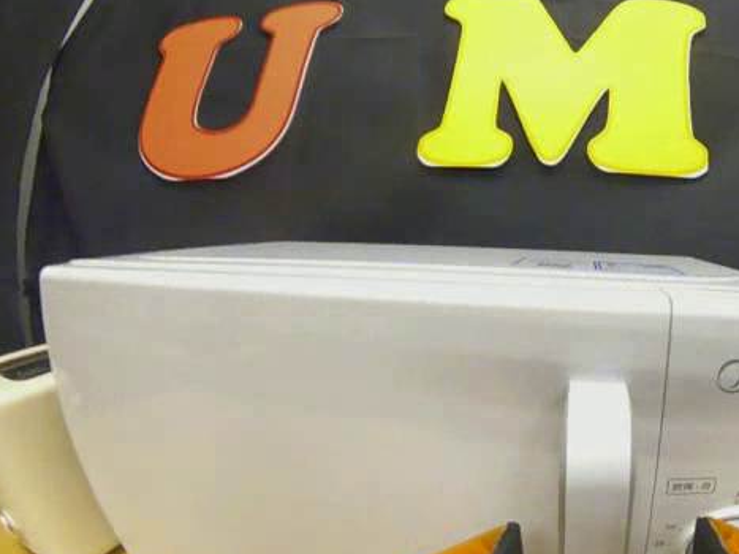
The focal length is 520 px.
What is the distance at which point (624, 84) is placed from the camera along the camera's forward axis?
1.611ft

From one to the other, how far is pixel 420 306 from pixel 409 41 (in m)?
0.543

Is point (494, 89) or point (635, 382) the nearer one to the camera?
point (635, 382)

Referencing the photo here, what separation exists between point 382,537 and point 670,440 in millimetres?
117

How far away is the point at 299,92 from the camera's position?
0.617m

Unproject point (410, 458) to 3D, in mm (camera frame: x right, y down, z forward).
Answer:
(10, 69, 166)

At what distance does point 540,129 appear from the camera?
52.4 centimetres

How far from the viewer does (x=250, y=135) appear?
63.0cm

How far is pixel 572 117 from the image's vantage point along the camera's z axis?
1.679 ft

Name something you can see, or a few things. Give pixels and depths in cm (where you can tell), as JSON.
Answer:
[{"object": "white toaster", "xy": [26, 455]}, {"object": "white microwave oven", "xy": [353, 431], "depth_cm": 17.3}]

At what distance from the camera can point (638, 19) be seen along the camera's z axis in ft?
1.598

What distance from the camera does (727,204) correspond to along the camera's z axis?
0.437m

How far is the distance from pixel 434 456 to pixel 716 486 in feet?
0.319

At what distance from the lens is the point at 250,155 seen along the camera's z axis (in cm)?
62.9

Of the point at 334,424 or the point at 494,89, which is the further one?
the point at 494,89

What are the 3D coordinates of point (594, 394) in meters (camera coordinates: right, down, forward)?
(0.065, 0.040, 0.135)

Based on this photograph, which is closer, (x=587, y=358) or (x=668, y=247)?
(x=587, y=358)
